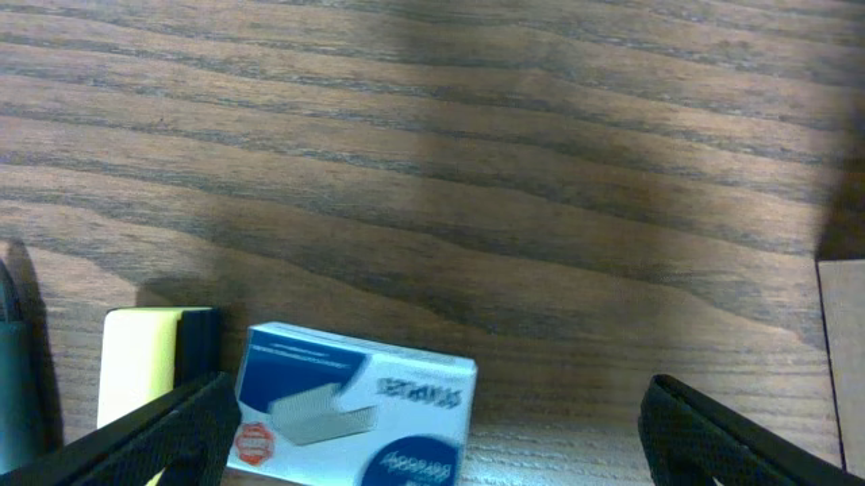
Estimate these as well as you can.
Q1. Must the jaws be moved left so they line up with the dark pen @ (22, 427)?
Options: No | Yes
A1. Yes

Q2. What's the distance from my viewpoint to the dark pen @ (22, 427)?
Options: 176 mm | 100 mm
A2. 100 mm

